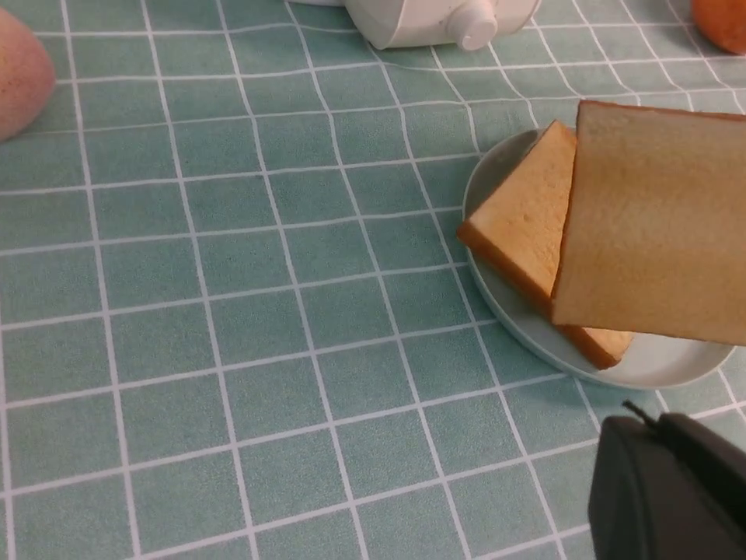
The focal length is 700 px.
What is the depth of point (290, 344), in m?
0.365
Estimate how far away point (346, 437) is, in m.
0.349
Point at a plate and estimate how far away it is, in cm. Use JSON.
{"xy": [667, 362], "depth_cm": 43.3}
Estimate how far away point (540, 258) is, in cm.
36.9
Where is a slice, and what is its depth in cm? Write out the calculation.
Location: (698, 185)
Edges: (676, 337), (703, 113)
Size in the image = sqrt((703 - 676)^2 + (337 - 113)^2) = 226 px
True size: about 10.2 cm
Depth = focal length * true size / size in the image = 700 * 10.2 / 226 = 31.6 cm
